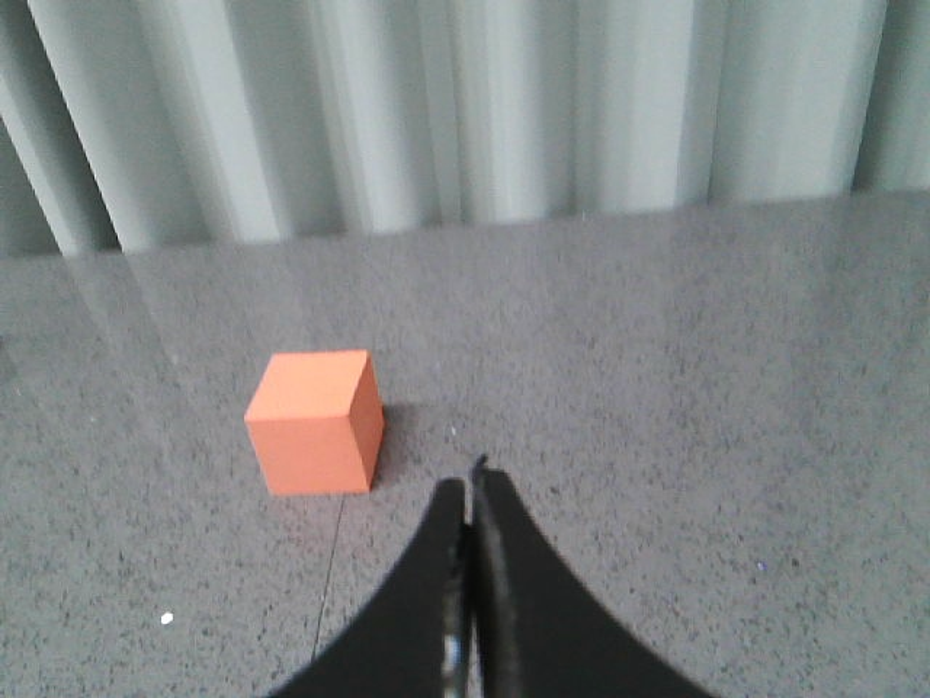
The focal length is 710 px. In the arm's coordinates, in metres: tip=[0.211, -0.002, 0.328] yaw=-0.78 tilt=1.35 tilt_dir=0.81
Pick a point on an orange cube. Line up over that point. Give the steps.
Orange cube: at (314, 415)
Spot straight below the gripper: below the image
Offset right in the image ~ -0.101 m
Offset up in the image ~ 0.227 m
Image right, in the arm's axes = (cos(yaw), sin(yaw)) = (cos(-0.78), sin(-0.78)) = (0.711, -0.703)
Image up, in the arm's axes = (-sin(yaw), cos(yaw)) = (0.703, 0.711)
Move = offset right * image right + offset up * image up = -0.101 * (0.711, -0.703) + 0.227 * (0.703, 0.711) = (0.088, 0.232) m
Target = tip + move = (0.211, -0.002) + (0.088, 0.232) = (0.299, 0.230) m
Length of the move = sqrt(0.088**2 + 0.232**2) = 0.248 m
Lined up before moving (within 0.02 m)? 0.248 >= 0.02, so no
